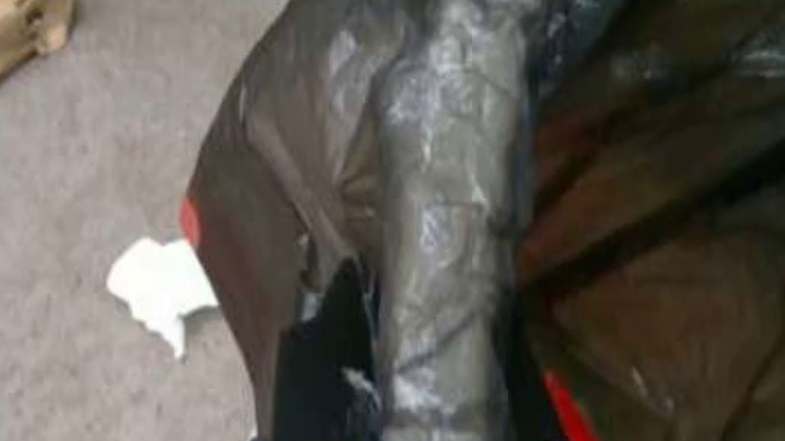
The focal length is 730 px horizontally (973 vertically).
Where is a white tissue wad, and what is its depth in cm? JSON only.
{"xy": [164, 291], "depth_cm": 66.1}
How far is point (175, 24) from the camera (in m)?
0.89
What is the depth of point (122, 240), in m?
0.71
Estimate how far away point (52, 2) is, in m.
0.85
